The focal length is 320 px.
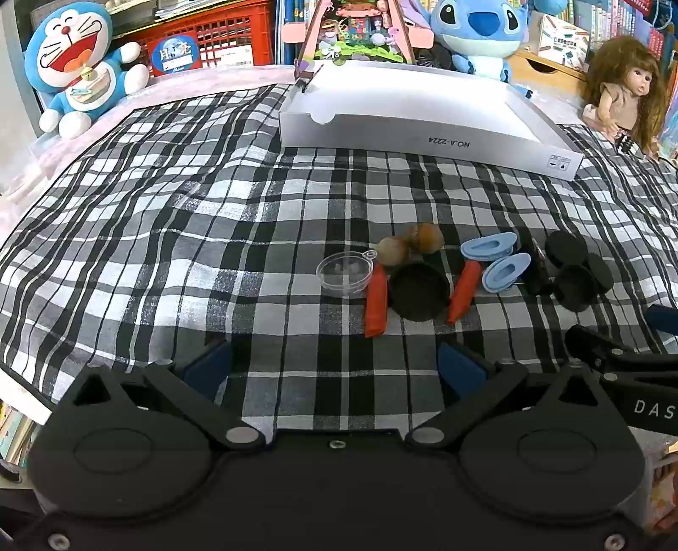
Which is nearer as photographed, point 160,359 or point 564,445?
point 564,445

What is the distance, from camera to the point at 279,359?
0.486 ft

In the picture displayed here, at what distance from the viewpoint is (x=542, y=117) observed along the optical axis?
0.302 metres

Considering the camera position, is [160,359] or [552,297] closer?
[160,359]

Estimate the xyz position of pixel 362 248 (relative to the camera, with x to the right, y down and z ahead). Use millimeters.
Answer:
(16, -11, 195)

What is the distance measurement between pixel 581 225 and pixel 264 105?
13.69 inches

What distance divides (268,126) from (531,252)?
0.848 feet

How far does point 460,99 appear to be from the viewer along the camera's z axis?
36.6cm

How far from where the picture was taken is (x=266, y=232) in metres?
0.204

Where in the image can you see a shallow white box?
(423,123)

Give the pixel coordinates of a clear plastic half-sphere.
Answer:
(345, 278)

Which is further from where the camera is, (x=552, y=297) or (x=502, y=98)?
(x=502, y=98)

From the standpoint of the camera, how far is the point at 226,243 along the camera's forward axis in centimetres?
19.2

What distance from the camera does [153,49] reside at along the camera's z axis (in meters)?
0.419

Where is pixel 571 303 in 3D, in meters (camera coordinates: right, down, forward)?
(0.153, 0.024, 0.163)

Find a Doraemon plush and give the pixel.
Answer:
(80, 63)

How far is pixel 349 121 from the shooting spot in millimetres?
245

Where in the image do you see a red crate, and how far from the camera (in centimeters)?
[211,38], 42.0 centimeters

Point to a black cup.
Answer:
[419,292]

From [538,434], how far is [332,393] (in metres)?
0.100

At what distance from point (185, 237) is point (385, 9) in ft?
1.337

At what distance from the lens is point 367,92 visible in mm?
361
